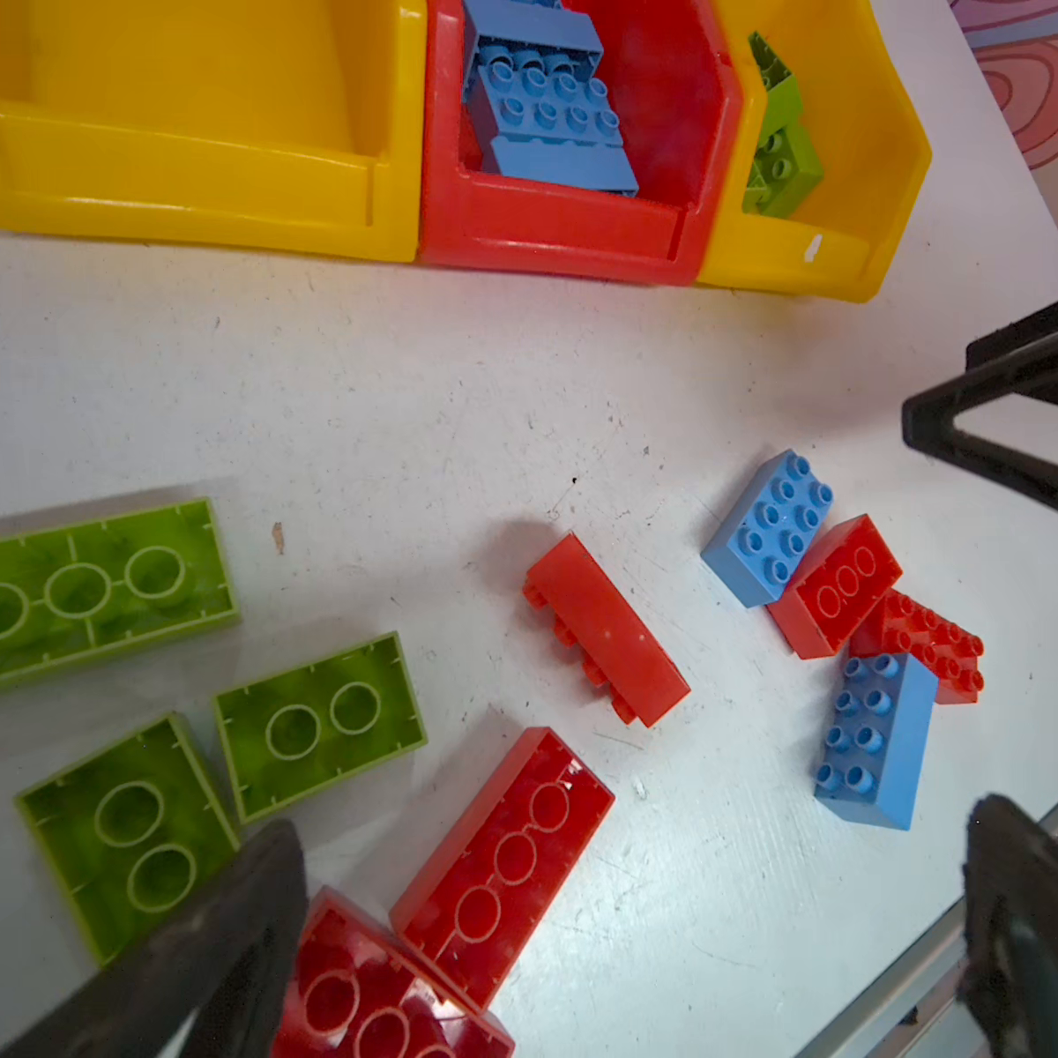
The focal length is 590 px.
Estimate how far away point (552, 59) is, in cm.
26.6
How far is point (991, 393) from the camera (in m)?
0.174
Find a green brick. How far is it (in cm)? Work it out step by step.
Pixel: (18, 607)
Opposite edges: (46, 532), (73, 664)
Apparent size = √((73 - 46)² + (664 - 532)²) = 135 px
Real size ≈ 3.2 cm
Distance from the camera = focal length · real size / apparent size = 590 · 3.2 / 135 = 14.0 cm
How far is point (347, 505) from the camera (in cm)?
20.0
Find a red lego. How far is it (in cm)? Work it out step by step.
Pixel: (477, 897)
Opposite edges: (456, 824), (553, 897)
Apparent size = √((553 - 456)² + (897 - 824)²) = 121 px
Real size ≈ 3.5 cm
Distance from the camera = focal length · real size / apparent size = 590 · 3.5 / 121 = 17.1 cm
